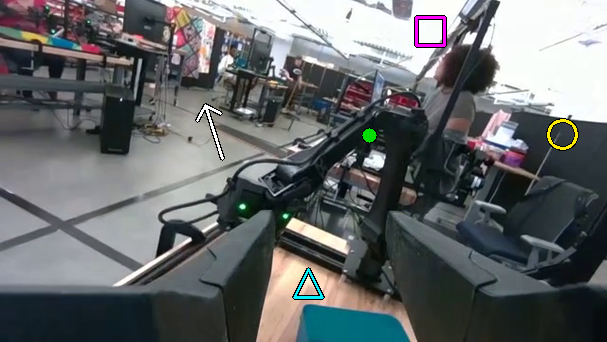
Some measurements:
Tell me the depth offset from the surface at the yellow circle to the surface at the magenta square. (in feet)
4.9

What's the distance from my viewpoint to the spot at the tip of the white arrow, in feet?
21.2

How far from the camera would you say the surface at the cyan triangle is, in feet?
2.2

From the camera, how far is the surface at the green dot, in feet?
1.8

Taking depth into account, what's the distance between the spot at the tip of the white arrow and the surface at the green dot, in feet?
21.2

